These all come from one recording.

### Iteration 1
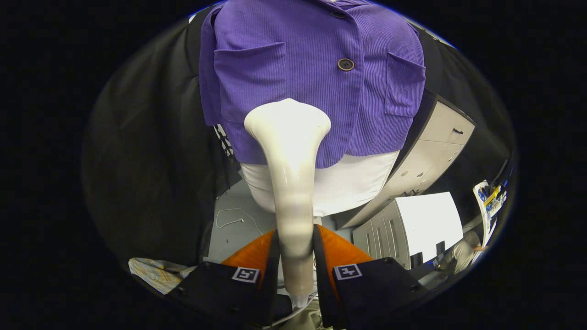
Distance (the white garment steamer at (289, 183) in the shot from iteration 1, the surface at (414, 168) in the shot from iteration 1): 569 mm

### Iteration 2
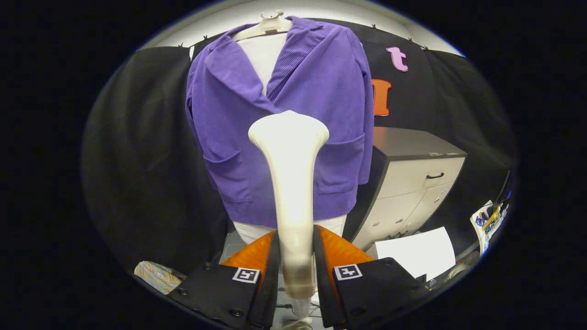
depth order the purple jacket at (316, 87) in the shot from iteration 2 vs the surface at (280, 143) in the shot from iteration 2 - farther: the purple jacket at (316, 87) in the shot from iteration 2
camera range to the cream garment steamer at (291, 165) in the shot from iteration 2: 133 mm
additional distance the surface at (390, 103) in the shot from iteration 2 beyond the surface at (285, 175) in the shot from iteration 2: 671 mm
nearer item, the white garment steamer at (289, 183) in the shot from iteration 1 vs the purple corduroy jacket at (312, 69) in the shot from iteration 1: the white garment steamer
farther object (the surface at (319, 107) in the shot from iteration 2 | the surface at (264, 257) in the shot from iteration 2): the surface at (319, 107) in the shot from iteration 2
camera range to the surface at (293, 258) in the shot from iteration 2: 108 mm
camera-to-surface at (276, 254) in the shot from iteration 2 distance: 92 mm
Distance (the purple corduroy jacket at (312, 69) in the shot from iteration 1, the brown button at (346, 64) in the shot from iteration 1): 50 mm
